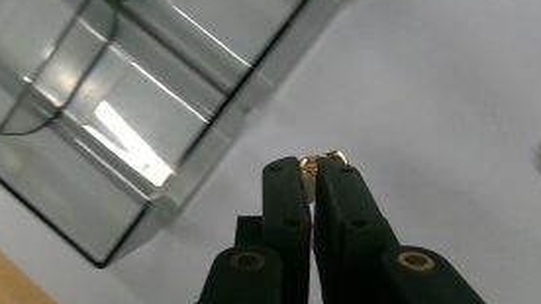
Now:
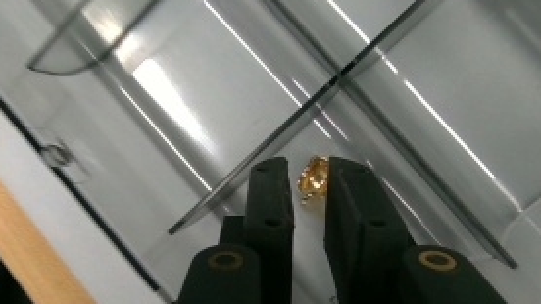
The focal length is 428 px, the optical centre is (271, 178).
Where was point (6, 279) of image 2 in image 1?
out of view
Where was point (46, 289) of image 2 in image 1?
out of view
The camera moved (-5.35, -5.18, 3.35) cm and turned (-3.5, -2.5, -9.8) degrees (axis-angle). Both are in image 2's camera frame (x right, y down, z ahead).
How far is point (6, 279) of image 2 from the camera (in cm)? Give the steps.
Match in image 1: out of view, so can't triangulate
Depth by eye: about 20.5 cm
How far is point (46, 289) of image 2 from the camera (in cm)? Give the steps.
Match in image 1: out of view, so can't triangulate
Depth by eye: about 16.5 cm
